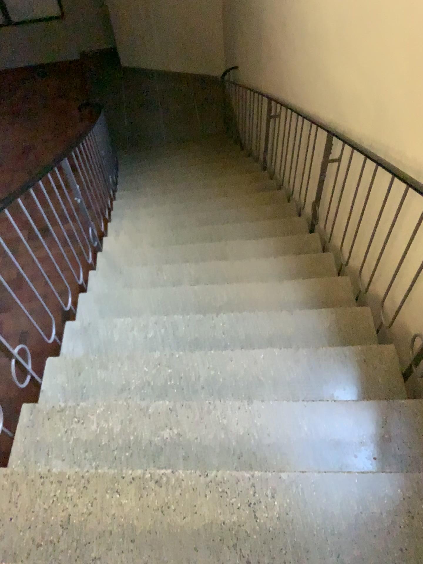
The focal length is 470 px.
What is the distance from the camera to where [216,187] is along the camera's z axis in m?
4.72

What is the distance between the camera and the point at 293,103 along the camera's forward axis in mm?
3936

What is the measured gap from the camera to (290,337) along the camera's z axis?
235 cm

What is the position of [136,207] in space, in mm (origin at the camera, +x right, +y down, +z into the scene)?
(-675, -631, 4309)

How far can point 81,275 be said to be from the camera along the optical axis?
3.00 metres

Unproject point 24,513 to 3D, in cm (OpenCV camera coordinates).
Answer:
(-60, 77, 153)

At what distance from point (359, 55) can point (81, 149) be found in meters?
2.00

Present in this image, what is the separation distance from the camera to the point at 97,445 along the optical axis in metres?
1.76

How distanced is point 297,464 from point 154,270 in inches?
70.1

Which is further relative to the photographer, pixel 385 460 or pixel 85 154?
pixel 85 154

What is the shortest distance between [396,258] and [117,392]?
1500 millimetres

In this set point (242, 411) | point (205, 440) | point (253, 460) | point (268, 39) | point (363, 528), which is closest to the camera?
point (363, 528)

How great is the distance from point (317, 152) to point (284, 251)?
0.75 m

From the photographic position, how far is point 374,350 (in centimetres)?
218

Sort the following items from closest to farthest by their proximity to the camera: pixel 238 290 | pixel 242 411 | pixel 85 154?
pixel 242 411
pixel 238 290
pixel 85 154

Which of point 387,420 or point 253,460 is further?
point 387,420

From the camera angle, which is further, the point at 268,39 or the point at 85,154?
the point at 268,39

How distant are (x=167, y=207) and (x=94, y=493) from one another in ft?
9.98

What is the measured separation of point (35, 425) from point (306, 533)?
1091 mm

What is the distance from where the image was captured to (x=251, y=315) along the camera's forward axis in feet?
8.41

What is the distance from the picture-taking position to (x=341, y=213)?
116 inches

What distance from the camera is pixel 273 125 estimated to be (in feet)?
15.2

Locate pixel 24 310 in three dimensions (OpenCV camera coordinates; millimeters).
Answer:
(-802, 148, 2031)
